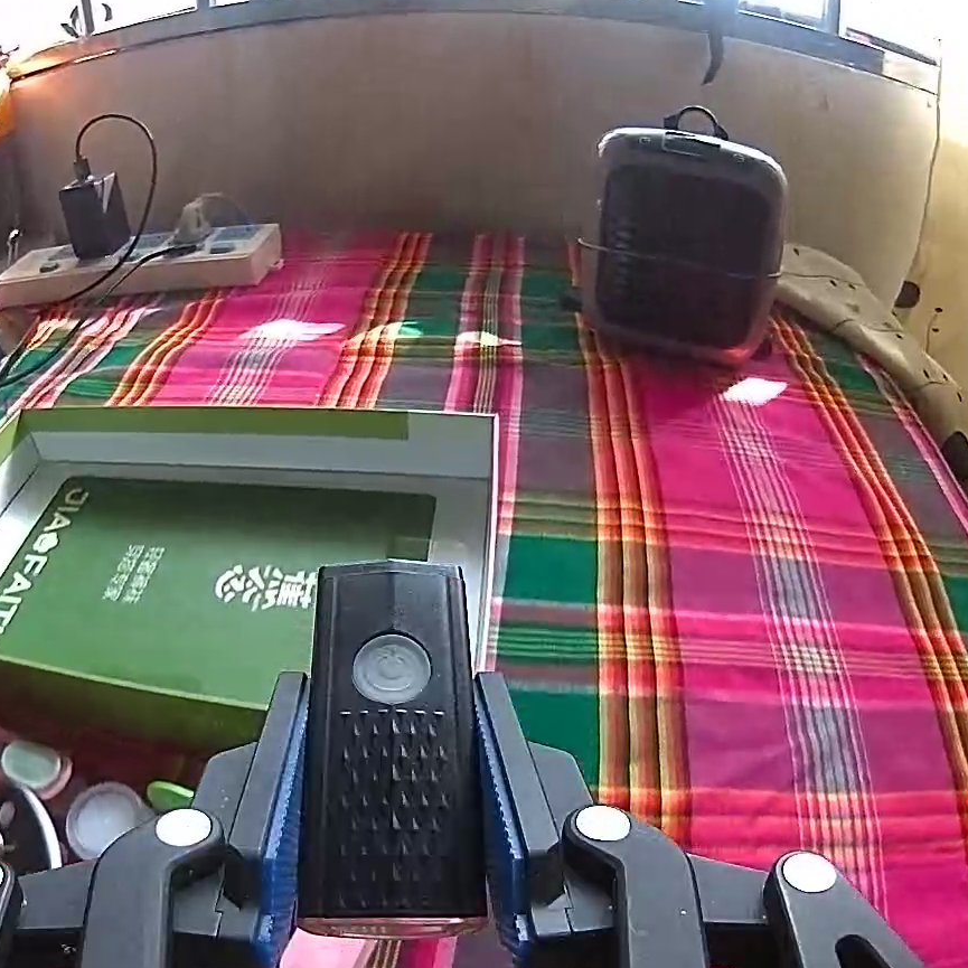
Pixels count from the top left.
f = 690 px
Query: How wide is the round button at <389, 672> from the gripper's point of view?
Result: 0.012 metres
Query: Checking: how far is the round button at <389, 672> from my camera right now?
Result: 0.109 metres
